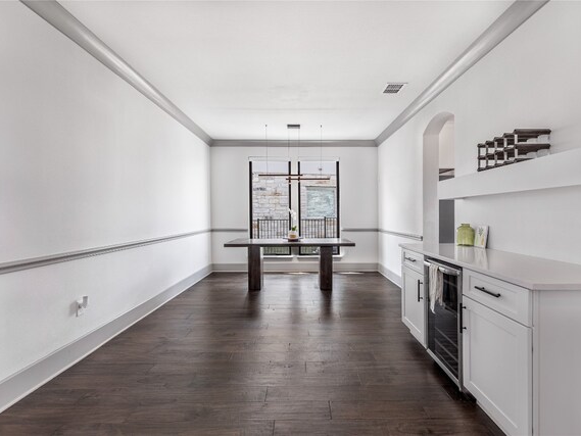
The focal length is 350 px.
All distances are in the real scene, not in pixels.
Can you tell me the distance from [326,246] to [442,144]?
252 centimetres

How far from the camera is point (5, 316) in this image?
2.17 metres

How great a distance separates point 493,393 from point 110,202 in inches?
132

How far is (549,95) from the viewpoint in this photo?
234 cm

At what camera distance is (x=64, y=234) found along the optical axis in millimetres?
2690

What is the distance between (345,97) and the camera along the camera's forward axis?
456cm

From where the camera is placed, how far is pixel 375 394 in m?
2.31

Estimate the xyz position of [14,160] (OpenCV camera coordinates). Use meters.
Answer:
(-1.76, -0.36, 2.23)

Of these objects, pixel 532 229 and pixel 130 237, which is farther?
pixel 130 237

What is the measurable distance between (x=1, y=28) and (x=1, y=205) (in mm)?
1092

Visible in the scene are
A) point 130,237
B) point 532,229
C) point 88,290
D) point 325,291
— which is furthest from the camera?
point 325,291

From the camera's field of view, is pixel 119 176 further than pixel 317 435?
Yes

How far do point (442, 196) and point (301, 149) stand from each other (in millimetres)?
4107

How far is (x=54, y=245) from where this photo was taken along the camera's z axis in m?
2.58

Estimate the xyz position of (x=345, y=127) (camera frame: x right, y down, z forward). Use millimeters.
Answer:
(968, -1594, 6120)

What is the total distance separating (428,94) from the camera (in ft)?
14.0

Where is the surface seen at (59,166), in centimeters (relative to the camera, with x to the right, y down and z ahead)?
(-174, -38, 264)

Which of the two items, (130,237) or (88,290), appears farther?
(130,237)

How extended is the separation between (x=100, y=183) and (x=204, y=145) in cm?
379

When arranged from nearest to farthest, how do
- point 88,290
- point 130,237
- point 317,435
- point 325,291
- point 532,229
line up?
point 317,435
point 532,229
point 88,290
point 130,237
point 325,291

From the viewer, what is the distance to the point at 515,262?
218cm

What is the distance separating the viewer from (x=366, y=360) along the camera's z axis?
9.30 ft

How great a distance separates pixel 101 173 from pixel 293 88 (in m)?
2.34
